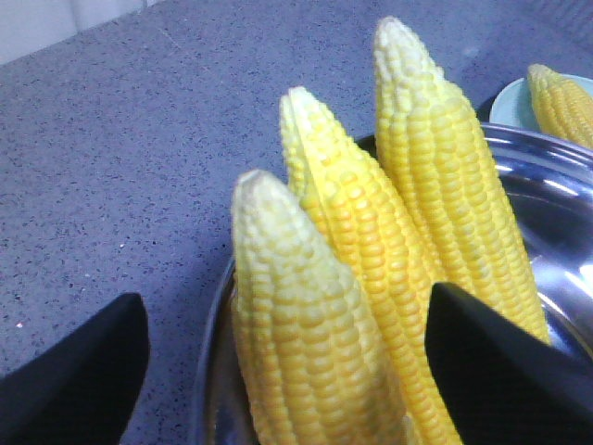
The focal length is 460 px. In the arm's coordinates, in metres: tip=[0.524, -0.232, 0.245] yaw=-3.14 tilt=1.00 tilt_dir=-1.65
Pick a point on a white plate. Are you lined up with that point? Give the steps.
White plate: pixel (511, 108)
Going straight down, the gripper lands at: (283, 318)
Gap right in the image ≈ 0.231 m
Gap up in the image ≈ 0.267 m
Image right, in the arm's axes = (cos(yaw), sin(yaw)) = (cos(-3.14), sin(-3.14)) = (-1.000, -0.002)
Image up, in the arm's axes = (-sin(yaw), cos(yaw)) = (0.002, -1.000)
Move = gap right · image right + gap up · image up = 0.231 · (-1.000, -0.002) + 0.267 · (0.002, -1.000) = (-0.230, -0.267) m
Goal = tip + move = (0.524, -0.232) + (-0.230, -0.267) = (0.294, -0.499) m
Distance to move = √((-0.230)² + (-0.267)²) = 0.352 m
Lined up (within 0.02 m)? 0.352 ≥ 0.02, so no
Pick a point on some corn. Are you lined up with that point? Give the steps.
Corn: pixel (561, 104)
Going straight down, the gripper lands at: (283, 318)
Gap right in the image ≈ 0.246 m
Gap up in the image ≈ 0.239 m
Image right, in the arm's axes = (cos(yaw), sin(yaw)) = (cos(-3.14), sin(-3.14)) = (-1.000, -0.002)
Image up, in the arm's axes = (-sin(yaw), cos(yaw)) = (0.002, -1.000)
Move = gap right · image right + gap up · image up = 0.246 · (-1.000, -0.002) + 0.239 · (0.002, -1.000) = (-0.246, -0.239) m
Goal = tip + move = (0.524, -0.232) + (-0.246, -0.239) = (0.278, -0.471) m
Distance to move = √((-0.246)² + (-0.239)²) = 0.343 m
Lined up (within 0.02 m)? 0.343 ≥ 0.02, so no
